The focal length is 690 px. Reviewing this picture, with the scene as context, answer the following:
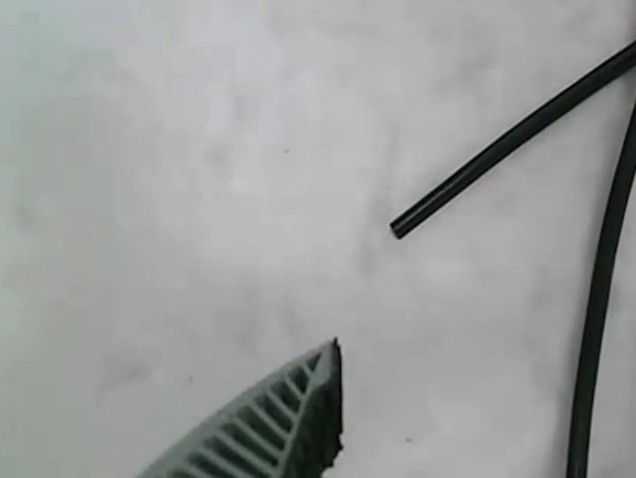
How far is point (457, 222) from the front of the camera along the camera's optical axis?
14.5 cm

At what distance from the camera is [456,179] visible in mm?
141

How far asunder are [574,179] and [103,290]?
10.7 centimetres

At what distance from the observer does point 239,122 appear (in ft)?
0.514

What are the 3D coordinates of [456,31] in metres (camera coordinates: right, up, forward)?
(0.030, 0.045, 0.146)

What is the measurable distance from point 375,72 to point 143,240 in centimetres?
6.5

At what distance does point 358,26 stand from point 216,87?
3.5 centimetres

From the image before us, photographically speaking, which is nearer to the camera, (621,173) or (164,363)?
(621,173)

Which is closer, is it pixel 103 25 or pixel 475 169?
pixel 475 169

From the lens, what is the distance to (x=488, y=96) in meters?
0.144

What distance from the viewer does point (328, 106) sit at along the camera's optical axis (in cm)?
15.2

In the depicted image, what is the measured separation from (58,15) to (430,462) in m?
0.133

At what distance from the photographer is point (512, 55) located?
0.143 meters

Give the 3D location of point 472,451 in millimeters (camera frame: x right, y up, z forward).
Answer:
(32, -44, 142)

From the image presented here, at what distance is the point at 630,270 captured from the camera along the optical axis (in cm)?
13.6

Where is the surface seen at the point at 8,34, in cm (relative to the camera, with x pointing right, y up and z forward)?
(-7.4, 4.9, 17.1)

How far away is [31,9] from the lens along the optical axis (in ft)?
0.557

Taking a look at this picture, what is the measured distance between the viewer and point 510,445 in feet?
0.461

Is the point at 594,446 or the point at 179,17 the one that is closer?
the point at 594,446

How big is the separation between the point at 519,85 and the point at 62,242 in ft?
0.358

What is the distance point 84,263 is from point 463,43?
0.324 feet
